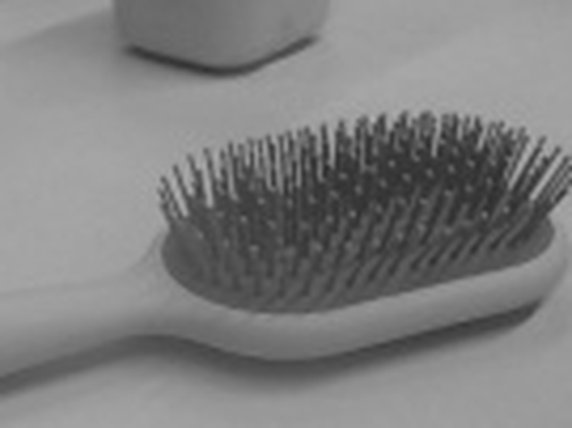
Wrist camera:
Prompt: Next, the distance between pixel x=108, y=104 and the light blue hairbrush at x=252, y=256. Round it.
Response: 18 cm

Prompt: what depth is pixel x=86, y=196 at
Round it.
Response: 33 cm

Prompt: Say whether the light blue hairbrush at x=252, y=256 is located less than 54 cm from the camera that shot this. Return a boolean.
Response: true

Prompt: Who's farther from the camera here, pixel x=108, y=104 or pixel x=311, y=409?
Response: pixel x=108, y=104

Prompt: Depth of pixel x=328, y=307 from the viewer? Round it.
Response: 23 cm

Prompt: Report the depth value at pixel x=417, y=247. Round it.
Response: 25 cm

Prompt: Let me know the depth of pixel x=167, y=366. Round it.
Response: 24 cm

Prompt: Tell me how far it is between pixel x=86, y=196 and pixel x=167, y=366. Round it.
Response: 10 cm

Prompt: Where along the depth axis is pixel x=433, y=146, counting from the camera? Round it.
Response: 28 cm

